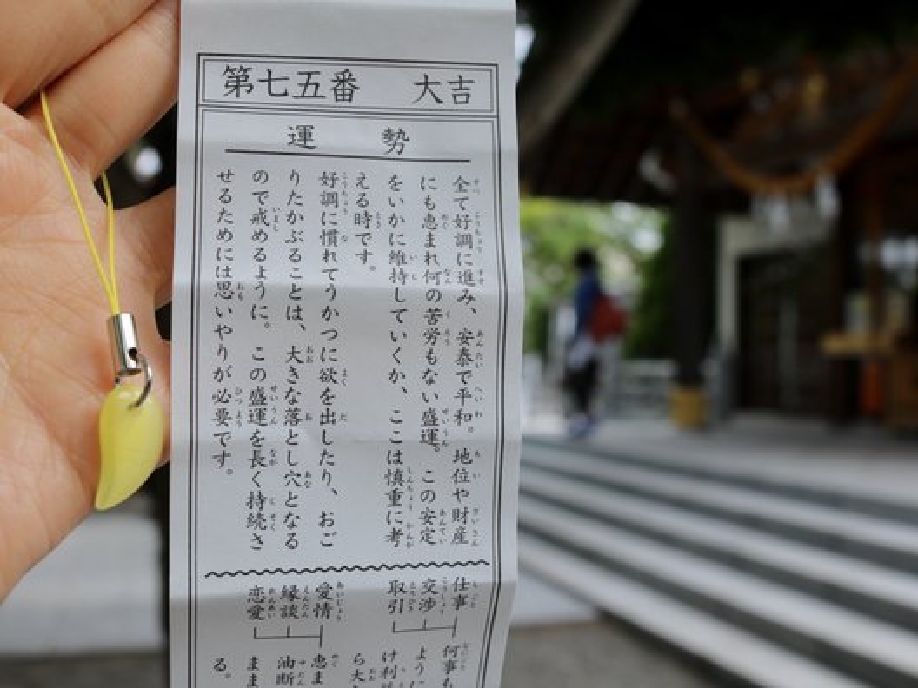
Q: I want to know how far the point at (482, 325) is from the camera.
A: 27.5 cm.
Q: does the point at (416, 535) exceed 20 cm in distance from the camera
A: Yes.
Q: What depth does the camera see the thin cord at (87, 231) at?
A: 27.1 cm.
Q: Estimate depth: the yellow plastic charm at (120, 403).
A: 26.7 cm.
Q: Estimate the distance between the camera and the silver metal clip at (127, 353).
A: 26.8 cm.
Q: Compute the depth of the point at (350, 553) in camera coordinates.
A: 27.3 cm.
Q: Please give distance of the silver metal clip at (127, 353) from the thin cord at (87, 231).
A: 2.4 cm.
